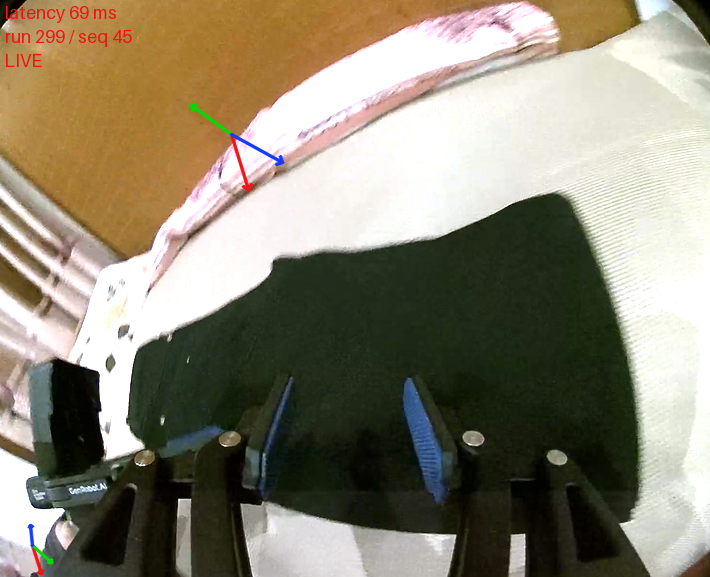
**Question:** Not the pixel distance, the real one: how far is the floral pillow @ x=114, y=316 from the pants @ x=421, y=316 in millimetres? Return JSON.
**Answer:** {"answer_mm": 849}

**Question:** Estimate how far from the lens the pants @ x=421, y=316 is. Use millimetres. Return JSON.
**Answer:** {"answer_mm": 203}

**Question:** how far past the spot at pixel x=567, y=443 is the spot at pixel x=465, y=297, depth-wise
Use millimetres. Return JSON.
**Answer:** {"answer_mm": 83}

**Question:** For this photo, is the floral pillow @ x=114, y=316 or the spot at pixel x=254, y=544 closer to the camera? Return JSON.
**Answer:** {"answer": "spot at pixel x=254, y=544"}

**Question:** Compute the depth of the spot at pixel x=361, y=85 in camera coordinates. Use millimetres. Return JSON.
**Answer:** {"answer_mm": 383}

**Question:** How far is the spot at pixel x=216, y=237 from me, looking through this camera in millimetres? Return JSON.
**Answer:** {"answer_mm": 543}

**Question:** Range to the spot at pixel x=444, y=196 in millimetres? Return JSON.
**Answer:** {"answer_mm": 261}

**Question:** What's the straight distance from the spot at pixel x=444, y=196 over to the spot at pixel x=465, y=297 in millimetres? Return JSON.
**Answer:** {"answer_mm": 115}

